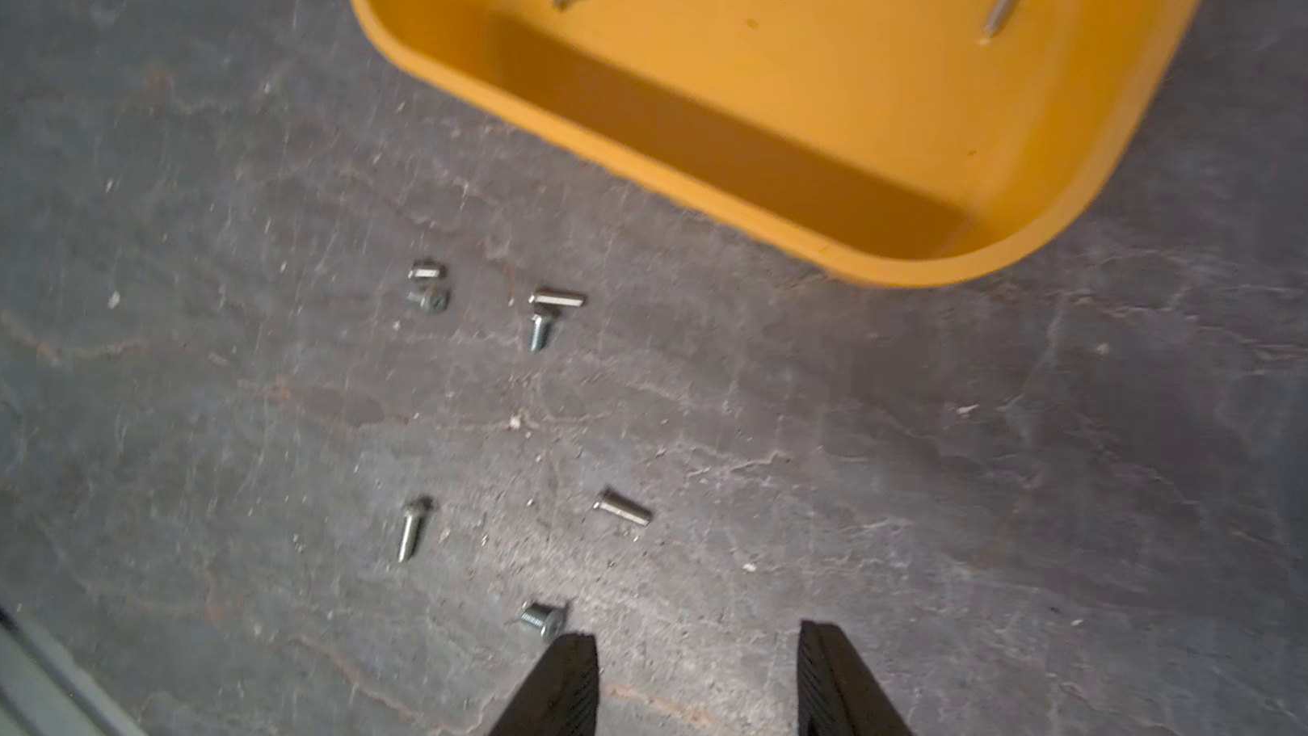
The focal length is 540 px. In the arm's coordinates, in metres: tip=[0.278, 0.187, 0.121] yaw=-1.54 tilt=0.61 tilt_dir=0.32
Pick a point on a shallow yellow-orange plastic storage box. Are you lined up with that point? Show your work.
Shallow yellow-orange plastic storage box: pixel (824, 109)
Where the gripper would land, going straight down: (759, 546)
Gap right in the picture ~ 0.026 m
Gap up in the picture ~ 0.156 m
Picture right, in the arm's axes = (cos(yaw), sin(yaw)) = (cos(-1.54), sin(-1.54)) = (0.031, -1.000)
Picture up, in the arm's axes = (-sin(yaw), cos(yaw)) = (1.000, 0.031)
Move = gap right * picture right + gap up * picture up = 0.026 * (0.031, -1.000) + 0.156 * (1.000, 0.031) = (0.157, -0.021) m
Goal = tip + move = (0.278, 0.187) + (0.157, -0.021) = (0.435, 0.166) m
Distance to move = sqrt(0.157**2 + (-0.021)**2) = 0.158 m
Lined up (within 0.02 m)? 0.158 >= 0.02, so no
